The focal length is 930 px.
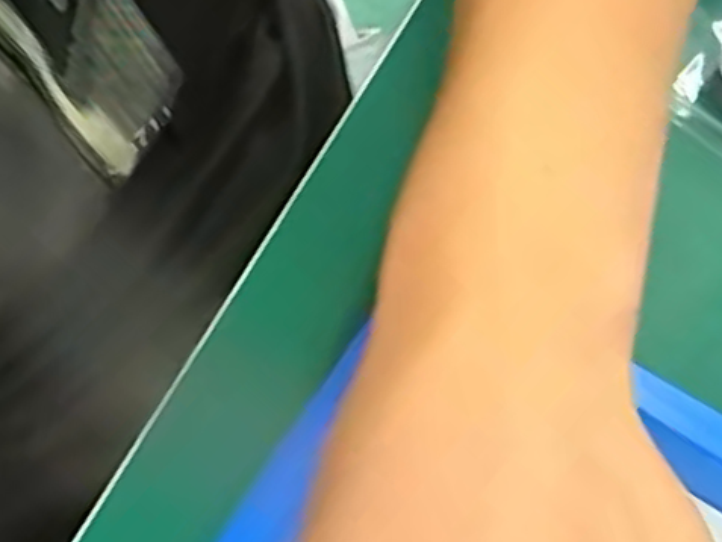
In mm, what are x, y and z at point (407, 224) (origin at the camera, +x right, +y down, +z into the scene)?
(10, -10, 186)

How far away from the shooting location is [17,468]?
0.374 metres

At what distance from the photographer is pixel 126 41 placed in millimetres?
271

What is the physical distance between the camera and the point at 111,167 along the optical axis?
0.295m

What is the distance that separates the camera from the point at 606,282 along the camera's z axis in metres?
0.178

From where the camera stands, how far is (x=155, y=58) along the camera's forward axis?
0.282 m

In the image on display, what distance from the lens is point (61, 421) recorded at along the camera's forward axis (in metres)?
0.376

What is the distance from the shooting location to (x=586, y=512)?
0.157 m

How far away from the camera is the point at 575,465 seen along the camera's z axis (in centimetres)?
16.0

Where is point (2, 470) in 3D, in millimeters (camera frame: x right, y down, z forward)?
(-134, 75, 372)

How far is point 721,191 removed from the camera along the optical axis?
0.846ft
